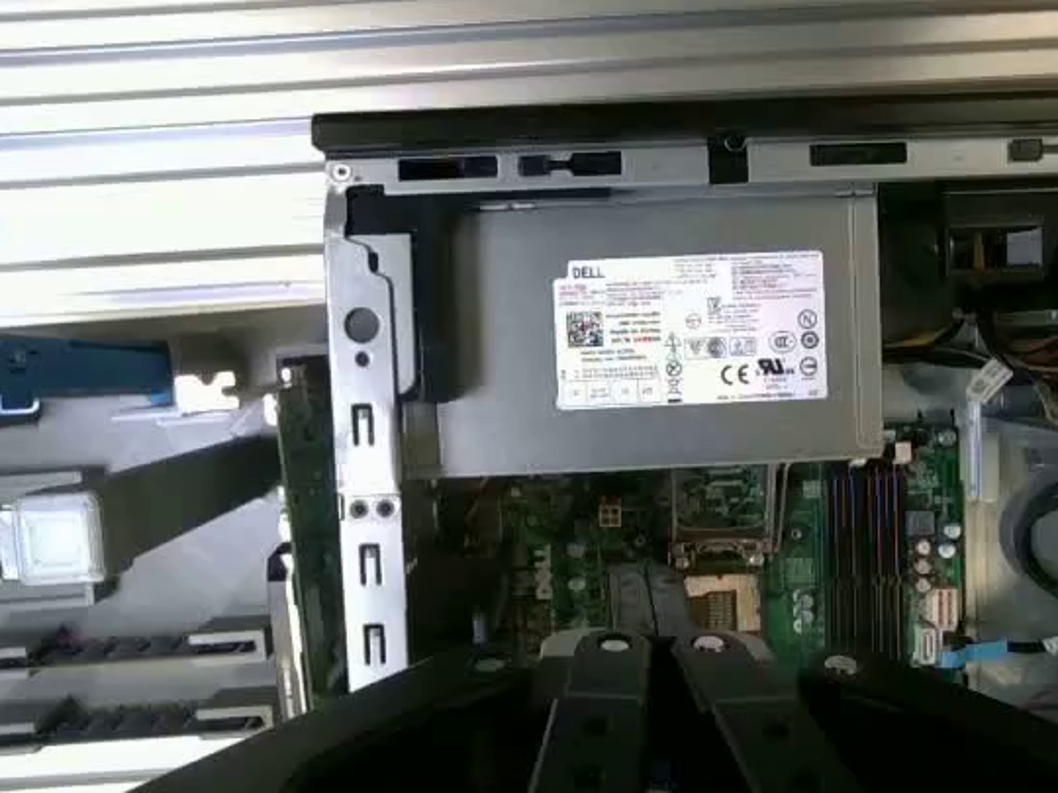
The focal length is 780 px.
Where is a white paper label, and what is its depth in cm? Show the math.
Location: (688, 329)
Edge pixels: (556, 336), (824, 324)
Apparent size = sqrt((824 - 556)^2 + (336 - 324)^2) = 268 px
Real size ≈ 7.7 cm
Depth = focal length * real size / apparent size = 780 * 7.7 / 268 = 22.4 cm
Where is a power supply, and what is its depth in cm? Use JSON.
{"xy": [502, 351], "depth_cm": 22.2}
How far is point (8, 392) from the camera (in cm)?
24.3
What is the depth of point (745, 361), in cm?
22.3
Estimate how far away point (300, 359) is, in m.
0.331
